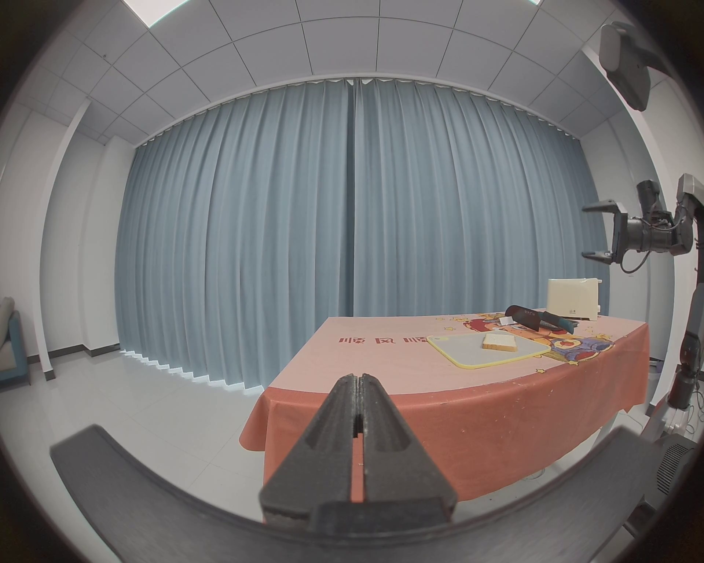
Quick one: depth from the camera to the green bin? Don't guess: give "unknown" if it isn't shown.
unknown
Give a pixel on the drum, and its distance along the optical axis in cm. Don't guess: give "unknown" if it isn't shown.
unknown
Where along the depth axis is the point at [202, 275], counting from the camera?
about 133 centimetres
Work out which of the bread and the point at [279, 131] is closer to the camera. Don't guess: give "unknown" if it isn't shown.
the bread
